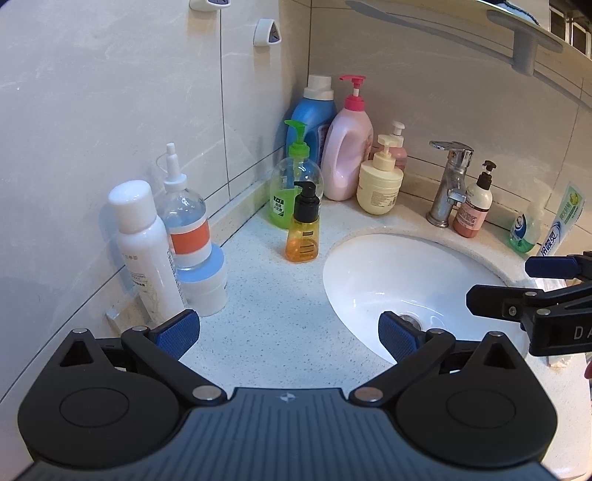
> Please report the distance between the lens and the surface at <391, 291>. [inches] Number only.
20.3
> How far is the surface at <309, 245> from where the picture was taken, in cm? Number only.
36.5
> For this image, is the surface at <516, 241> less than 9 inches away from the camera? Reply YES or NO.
NO
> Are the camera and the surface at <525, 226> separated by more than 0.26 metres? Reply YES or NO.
YES
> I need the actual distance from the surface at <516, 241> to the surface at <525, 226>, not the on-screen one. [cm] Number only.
4.1
